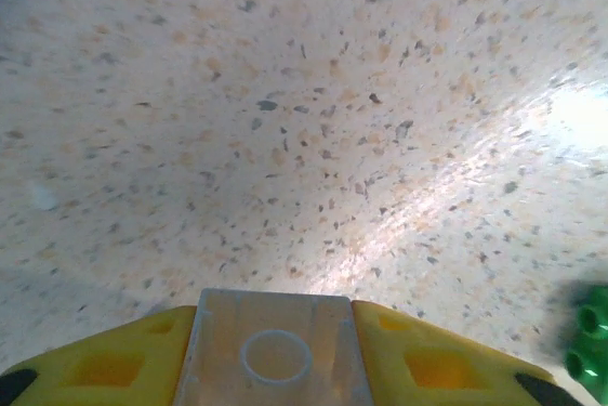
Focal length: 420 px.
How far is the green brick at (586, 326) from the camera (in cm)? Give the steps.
Real span: about 3.0 cm
Edge pixels: (586, 286), (586, 389)
Span in pixels = 389 - 286 = 103 px
Distance = focal length * real span / span in pixels = 420 * 3.0 / 103 = 12.2 cm
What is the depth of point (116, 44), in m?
0.113
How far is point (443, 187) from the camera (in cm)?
12.2
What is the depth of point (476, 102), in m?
0.115
